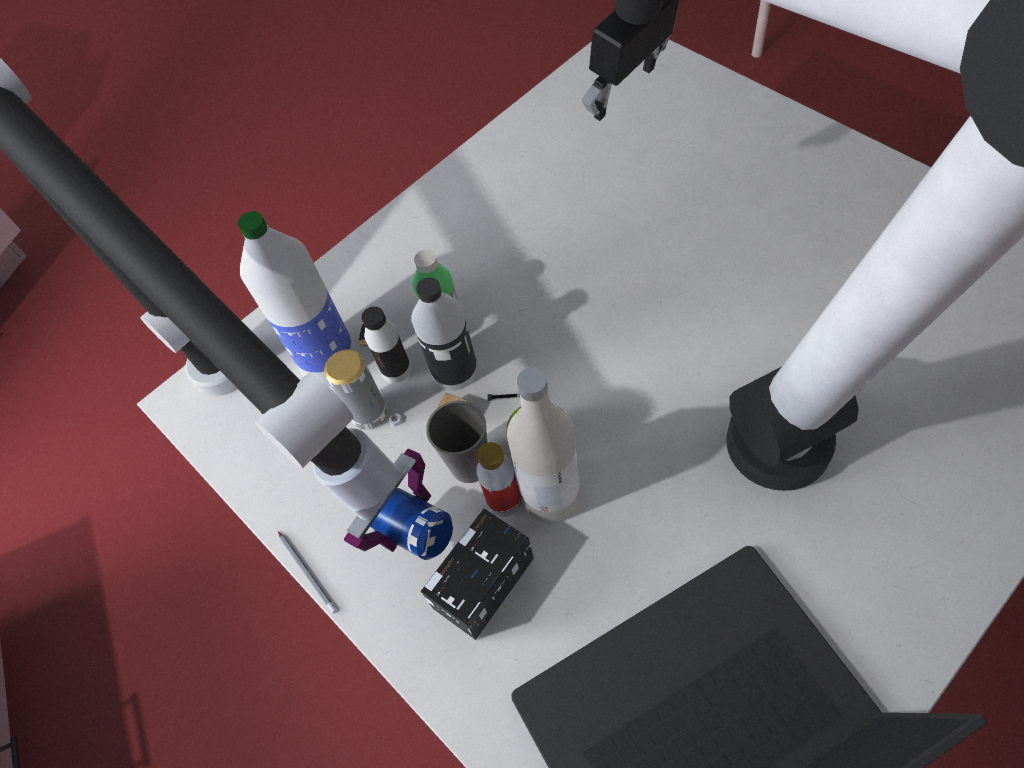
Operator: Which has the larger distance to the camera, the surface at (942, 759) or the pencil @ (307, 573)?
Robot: surface at (942, 759)
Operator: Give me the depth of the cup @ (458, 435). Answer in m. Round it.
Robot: 1.1
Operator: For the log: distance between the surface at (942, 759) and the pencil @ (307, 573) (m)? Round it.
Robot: 1.1
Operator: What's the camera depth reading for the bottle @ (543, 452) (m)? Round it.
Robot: 0.9
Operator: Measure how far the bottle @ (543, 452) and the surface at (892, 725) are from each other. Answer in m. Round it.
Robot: 0.4
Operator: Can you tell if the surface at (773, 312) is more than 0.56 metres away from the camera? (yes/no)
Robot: yes
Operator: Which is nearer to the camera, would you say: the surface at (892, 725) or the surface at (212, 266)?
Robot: surface at (892, 725)
